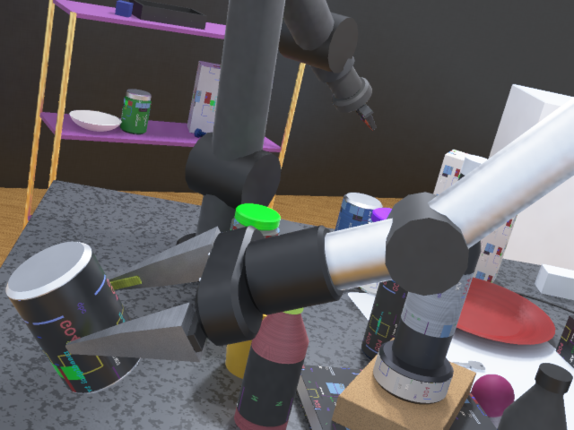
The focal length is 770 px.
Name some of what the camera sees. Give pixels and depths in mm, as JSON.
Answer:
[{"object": "ball", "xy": [493, 394], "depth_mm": 925}, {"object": "can", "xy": [411, 378], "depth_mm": 817}, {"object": "plate", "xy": [503, 315], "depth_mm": 1247}]

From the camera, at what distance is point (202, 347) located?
0.559 metres

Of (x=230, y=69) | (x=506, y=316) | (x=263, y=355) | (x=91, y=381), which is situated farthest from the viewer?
(x=506, y=316)

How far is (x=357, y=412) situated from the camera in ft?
2.646

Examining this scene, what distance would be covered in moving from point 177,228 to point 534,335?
0.598 metres

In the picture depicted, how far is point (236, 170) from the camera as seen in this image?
107.2 cm

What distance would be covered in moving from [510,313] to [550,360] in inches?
5.30

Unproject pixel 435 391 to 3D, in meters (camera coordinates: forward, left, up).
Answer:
(0.826, -0.159, -0.190)

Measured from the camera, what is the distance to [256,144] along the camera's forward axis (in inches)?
42.72

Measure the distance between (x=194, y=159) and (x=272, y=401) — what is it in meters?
0.430

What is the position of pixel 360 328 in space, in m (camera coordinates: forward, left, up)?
(1.102, -0.104, -0.162)

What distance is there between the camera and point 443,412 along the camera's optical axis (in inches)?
32.54

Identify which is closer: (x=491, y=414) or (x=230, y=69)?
(x=491, y=414)

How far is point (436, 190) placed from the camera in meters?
1.362

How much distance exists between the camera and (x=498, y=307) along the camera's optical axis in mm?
1274

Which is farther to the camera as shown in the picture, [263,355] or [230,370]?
[230,370]

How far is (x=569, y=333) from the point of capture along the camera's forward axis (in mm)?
1147

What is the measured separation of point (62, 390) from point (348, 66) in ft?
2.523
